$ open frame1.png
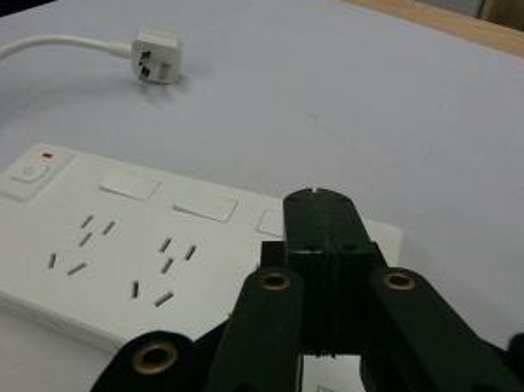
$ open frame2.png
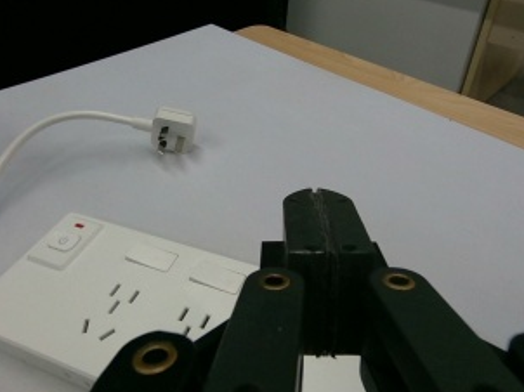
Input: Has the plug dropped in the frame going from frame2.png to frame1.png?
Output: no
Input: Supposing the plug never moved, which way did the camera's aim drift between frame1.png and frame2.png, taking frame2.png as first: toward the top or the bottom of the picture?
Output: the bottom
